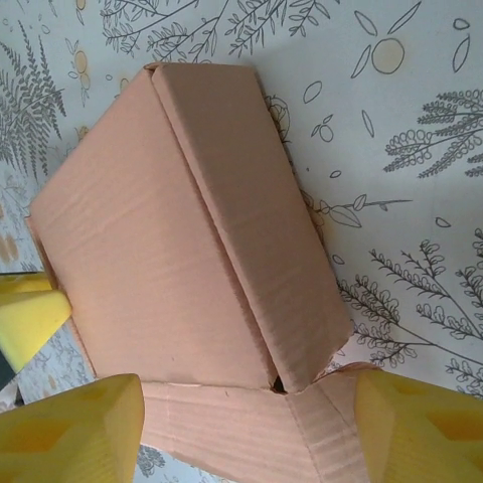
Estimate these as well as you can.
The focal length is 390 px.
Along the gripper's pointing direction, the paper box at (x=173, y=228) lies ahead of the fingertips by four centimetres.
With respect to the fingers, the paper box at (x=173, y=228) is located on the left.
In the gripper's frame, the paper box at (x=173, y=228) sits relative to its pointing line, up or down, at two centimetres up.
